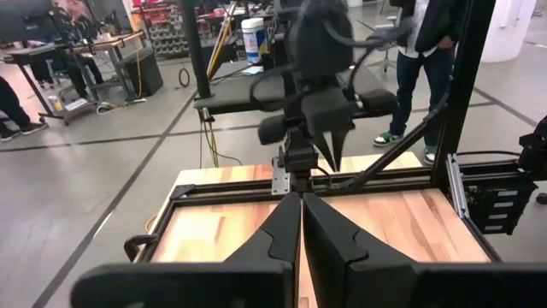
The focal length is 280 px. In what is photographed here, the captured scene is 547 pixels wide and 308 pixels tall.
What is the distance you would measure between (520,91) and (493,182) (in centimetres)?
307.4

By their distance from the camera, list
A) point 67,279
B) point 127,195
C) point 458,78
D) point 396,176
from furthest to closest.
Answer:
point 127,195 → point 67,279 → point 396,176 → point 458,78

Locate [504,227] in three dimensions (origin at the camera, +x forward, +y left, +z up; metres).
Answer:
(0.780, -0.653, -0.201)

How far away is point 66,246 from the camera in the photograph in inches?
70.70

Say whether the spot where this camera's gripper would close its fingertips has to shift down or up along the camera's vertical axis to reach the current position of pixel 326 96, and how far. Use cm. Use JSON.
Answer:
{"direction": "up", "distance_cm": 9.0}

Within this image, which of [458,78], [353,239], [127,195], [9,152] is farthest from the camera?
[9,152]

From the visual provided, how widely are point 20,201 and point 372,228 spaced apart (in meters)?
2.877

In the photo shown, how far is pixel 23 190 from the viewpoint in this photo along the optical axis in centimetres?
241.1

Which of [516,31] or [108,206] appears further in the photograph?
[516,31]

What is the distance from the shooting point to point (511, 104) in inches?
105.59

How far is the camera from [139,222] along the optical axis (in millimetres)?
1911

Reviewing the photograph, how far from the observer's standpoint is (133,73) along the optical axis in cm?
393.2

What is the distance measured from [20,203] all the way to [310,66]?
295.3 cm

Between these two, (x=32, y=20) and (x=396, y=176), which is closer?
(x=396, y=176)

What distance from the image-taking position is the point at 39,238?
1891 mm

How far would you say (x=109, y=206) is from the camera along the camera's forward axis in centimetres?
209.3

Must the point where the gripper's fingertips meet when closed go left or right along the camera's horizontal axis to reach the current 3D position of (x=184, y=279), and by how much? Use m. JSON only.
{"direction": "left", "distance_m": 0.022}

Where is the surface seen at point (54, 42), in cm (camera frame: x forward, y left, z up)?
(351.4, 284.6, 146.9)

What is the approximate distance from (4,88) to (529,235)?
5.029 metres

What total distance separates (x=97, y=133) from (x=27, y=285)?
2.104 metres

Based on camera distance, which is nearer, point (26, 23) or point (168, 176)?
point (168, 176)

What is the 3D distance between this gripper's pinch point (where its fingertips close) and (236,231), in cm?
61.4

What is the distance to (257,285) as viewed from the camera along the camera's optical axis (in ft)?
0.116

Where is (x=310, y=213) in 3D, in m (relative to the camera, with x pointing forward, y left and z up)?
(0.087, -0.011, -0.018)

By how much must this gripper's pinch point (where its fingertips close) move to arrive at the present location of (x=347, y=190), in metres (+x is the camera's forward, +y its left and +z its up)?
(0.657, -0.188, -0.074)

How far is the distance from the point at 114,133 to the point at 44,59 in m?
1.355

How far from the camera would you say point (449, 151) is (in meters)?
0.681
